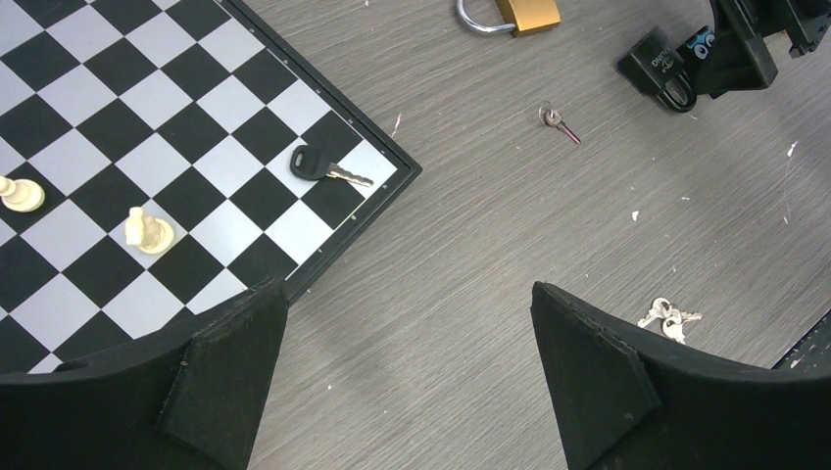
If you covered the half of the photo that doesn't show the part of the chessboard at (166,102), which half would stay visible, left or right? left
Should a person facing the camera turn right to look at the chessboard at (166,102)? yes
